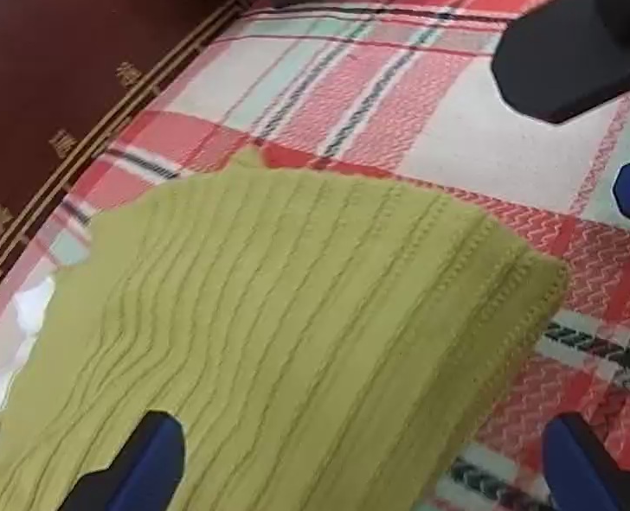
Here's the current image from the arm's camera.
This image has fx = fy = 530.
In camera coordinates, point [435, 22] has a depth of 0.289 m.
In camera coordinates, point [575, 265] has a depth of 0.168 m.
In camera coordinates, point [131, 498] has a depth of 0.086 m.
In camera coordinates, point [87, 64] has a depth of 0.368 m.
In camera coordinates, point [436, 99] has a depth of 0.247 m.
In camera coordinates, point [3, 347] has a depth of 0.304 m.
